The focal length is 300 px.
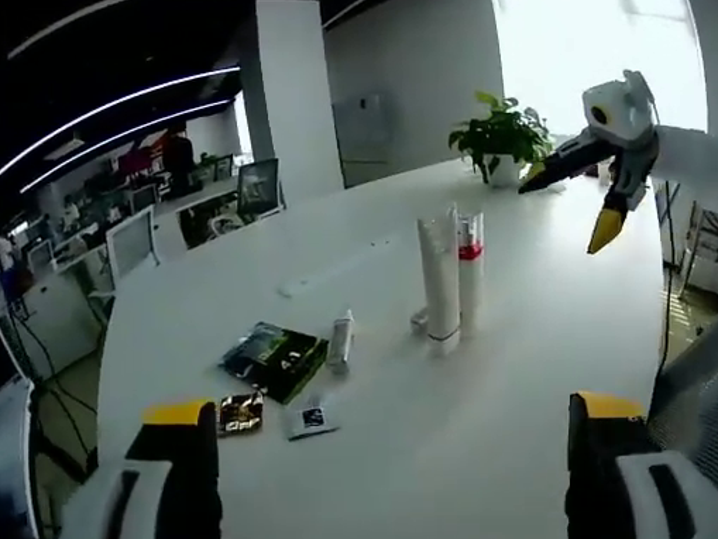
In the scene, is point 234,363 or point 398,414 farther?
point 234,363

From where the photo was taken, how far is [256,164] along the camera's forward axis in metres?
2.117

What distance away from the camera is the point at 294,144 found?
273.4 centimetres

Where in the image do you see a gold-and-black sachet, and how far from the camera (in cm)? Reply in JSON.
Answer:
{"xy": [240, 414], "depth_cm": 31.7}

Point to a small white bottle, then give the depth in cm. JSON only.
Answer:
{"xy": [344, 339], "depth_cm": 38.0}

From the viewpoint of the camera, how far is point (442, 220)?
11.16 inches

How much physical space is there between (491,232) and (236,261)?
65.3 cm

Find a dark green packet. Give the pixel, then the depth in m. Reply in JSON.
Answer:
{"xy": [274, 357], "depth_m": 0.402}

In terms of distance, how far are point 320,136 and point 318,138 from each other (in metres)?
0.051

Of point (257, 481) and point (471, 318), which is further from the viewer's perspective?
point (471, 318)

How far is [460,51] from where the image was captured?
209.1cm

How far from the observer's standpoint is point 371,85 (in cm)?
299.1

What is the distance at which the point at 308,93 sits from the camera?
103.40 inches

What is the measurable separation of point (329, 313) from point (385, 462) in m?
0.272

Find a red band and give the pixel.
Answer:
(470, 251)

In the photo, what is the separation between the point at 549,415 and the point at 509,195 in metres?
0.819

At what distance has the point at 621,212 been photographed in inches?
7.69

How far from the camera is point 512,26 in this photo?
63.70 inches

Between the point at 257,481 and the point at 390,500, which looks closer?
the point at 390,500

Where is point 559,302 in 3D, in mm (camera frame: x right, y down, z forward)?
(308, 54, 385)

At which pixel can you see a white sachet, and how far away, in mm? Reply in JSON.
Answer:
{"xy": [312, 419], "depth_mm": 303}

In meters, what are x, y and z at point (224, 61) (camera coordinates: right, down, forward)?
(-2.237, -3.215, 3.500)

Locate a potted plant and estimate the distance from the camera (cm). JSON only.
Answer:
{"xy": [504, 140], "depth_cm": 86.8}
